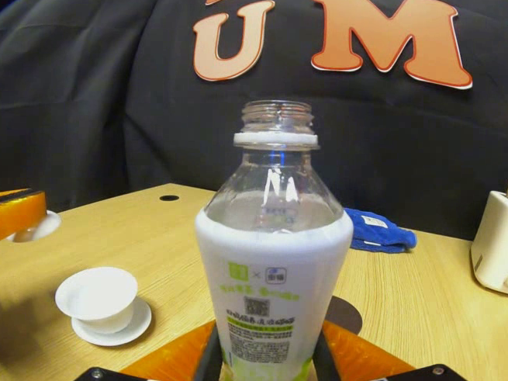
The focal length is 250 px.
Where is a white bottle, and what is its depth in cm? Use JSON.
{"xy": [274, 223], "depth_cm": 7.4}
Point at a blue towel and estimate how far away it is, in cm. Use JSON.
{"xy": [377, 237], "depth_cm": 41.9}
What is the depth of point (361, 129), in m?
0.46
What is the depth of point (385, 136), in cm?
43.7
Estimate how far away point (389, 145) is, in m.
0.44
